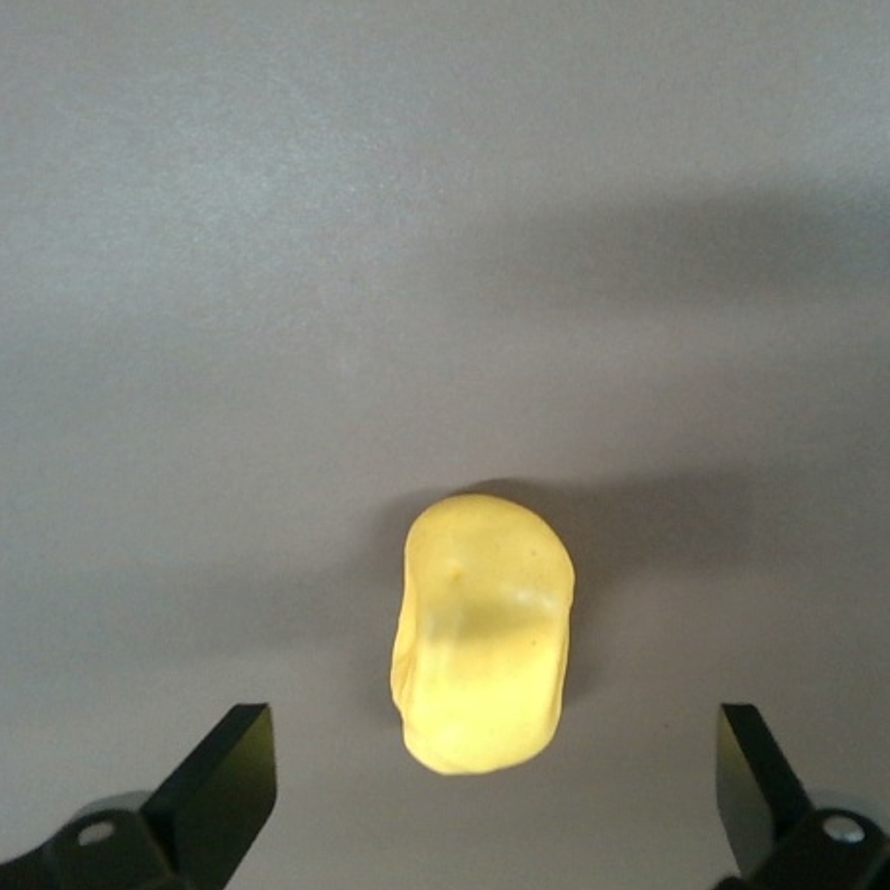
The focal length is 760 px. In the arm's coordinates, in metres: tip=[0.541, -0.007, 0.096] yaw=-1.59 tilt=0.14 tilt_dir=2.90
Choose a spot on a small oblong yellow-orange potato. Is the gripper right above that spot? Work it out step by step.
Small oblong yellow-orange potato: pixel (480, 655)
Going straight down, the gripper lands at: (515, 632)
Error right in the image ≈ -0.011 m
Error up in the image ≈ -0.006 m
Image right, in the arm's axes = (cos(yaw), sin(yaw)) = (cos(-1.59), sin(-1.59)) = (-0.019, -1.000)
Image up, in the arm's axes = (-sin(yaw), cos(yaw)) = (1.000, -0.019)
Move = error right × image right + error up × image up = -0.011 × (-0.019, -1.000) + (-0.006) × (1.000, -0.019) = (-0.006, 0.011) m
Target = tip + move = (0.541, -0.007) + (-0.006, 0.011) = (0.535, 0.004) m
Length of the move = √((-0.006)² + 0.011²) = 0.013 m
Lined up (within 0.02 m)? 0.013 < 0.02, so yes
